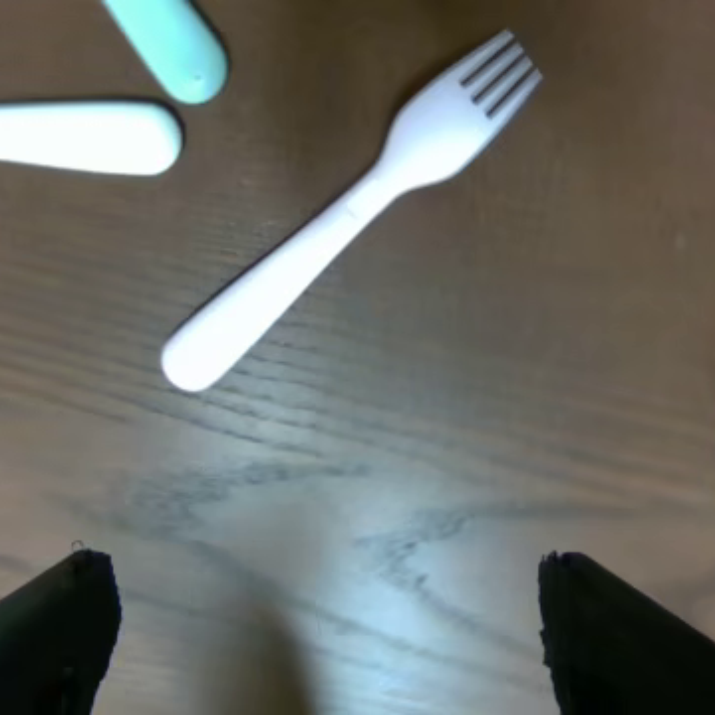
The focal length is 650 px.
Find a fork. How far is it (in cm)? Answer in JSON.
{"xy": [449, 120], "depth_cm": 20.1}
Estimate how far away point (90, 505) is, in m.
0.251
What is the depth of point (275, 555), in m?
0.254
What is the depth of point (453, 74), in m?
0.201
